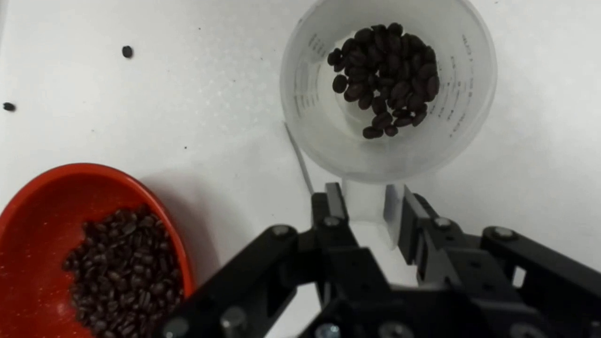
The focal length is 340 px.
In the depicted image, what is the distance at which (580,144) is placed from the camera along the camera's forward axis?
20.2 cm

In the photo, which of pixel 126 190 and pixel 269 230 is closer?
pixel 269 230

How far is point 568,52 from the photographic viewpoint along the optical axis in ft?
0.68

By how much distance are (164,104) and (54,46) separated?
0.13m

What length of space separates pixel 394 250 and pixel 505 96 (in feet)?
0.39

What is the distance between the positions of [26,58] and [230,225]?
253 mm

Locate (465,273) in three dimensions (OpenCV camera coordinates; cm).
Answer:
(4.5, 2.9, 9.4)

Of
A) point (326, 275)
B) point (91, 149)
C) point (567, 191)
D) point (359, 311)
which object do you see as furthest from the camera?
point (91, 149)

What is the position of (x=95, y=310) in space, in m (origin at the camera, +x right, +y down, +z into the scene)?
(-0.152, 0.105, 0.257)

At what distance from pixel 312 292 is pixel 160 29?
23.8 centimetres

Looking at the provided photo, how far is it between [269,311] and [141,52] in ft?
0.84

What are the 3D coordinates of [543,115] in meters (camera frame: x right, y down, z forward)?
(0.147, -0.032, 0.208)

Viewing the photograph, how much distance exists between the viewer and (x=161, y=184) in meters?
0.27

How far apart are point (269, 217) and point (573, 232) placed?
18.6 cm

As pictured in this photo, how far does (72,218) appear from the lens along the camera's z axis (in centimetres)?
26.0

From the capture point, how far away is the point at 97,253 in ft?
0.86

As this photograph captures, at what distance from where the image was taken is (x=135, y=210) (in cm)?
25.9

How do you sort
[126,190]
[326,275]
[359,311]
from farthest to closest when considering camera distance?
[126,190] → [326,275] → [359,311]

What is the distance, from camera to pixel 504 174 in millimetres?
211

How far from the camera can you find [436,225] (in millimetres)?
127

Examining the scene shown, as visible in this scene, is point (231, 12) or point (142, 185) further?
point (231, 12)

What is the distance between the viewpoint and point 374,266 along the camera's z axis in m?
0.10

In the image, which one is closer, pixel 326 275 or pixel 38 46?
pixel 326 275
